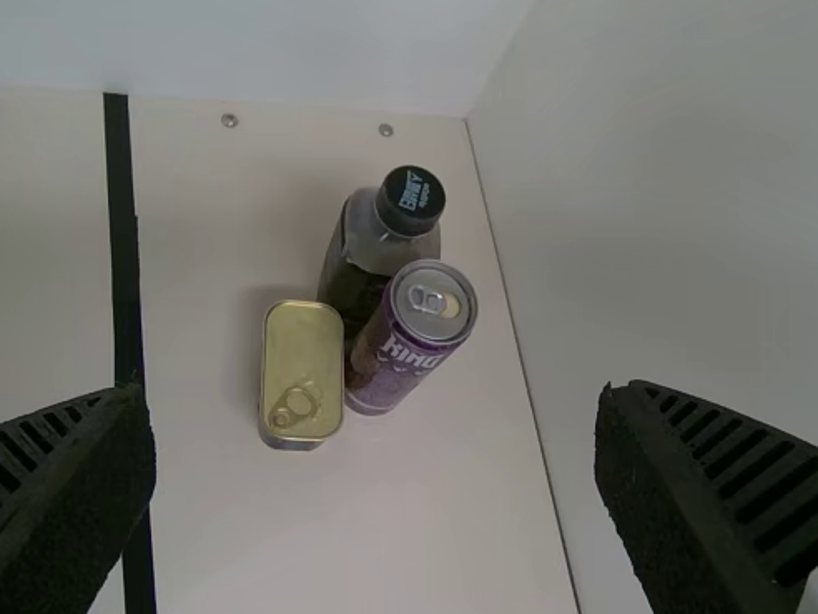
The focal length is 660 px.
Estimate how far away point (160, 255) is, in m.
0.50
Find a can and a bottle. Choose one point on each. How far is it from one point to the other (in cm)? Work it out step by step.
Can: at (423, 320), depth: about 37.5 cm
Bottle: at (384, 232), depth: about 40.2 cm
Difference in the image plane: about 6.0 cm
Depth difference = 40.2 - 37.5 = 2.7 cm
Straight-line distance = sqrt(difference in the image plane^2 + depth difference^2) = sqrt(6.0^2 + 2.7^2) = 6.6 cm
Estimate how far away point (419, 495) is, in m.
0.50
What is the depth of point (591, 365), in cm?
48.6
